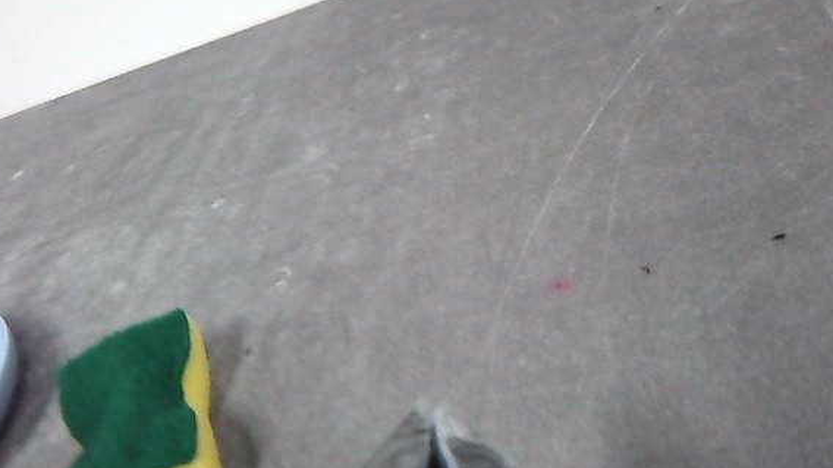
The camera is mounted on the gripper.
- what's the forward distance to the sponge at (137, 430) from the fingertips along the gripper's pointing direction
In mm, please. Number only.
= 115
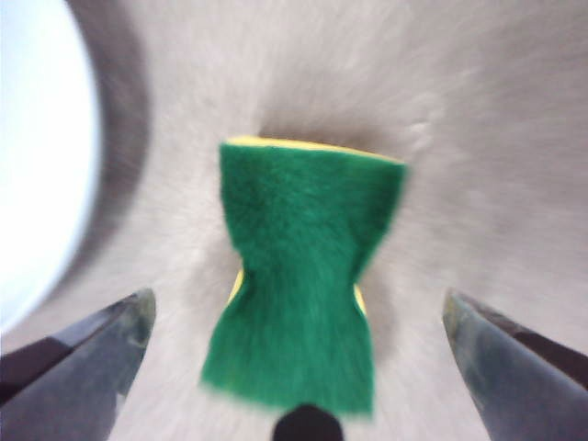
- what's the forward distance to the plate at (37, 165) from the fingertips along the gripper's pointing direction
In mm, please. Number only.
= 59
